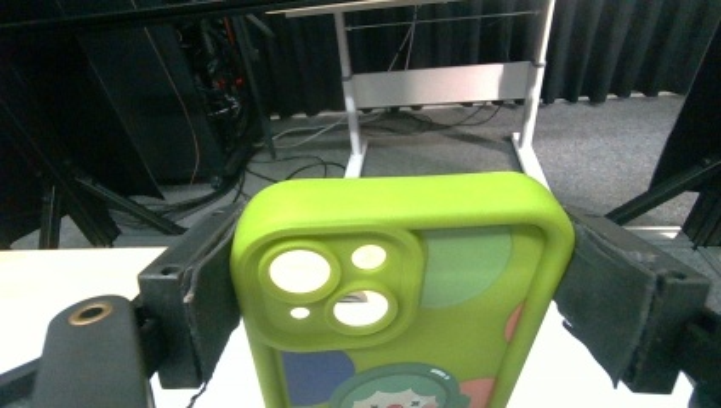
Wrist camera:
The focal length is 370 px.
<question>Which is closer to the camera if you compare the surface at (296,306) and the surface at (283,99)?</question>
<answer>the surface at (296,306)</answer>
<question>I'm trying to tell which is farther from the camera, the surface at (679,85) or the surface at (169,271).</question>
<answer>the surface at (679,85)</answer>
<question>Need depth of the lime-green phone case seen at (408,288) from the camera. I need it in centimetres. A rough figure will do.</question>
<answer>8 cm</answer>
<question>i need the depth for the surface at (667,181)
I need it in centimetres. A rough figure will do.</question>
<answer>109 cm</answer>
<question>How far away does the surface at (397,233) sit from the point where this was shot (centimetres)? A rough figure will do.</question>
<answer>7 cm</answer>
<question>Would you say the surface at (359,294) lies more than 5 cm from where the camera is? Return a boolean.</question>
<answer>true</answer>
<question>What's the as-the-crow-flies distance from the surface at (679,85) to the lime-green phone case seen at (408,288) (centimetres)? A rough figure will do.</question>
<answer>251 cm</answer>
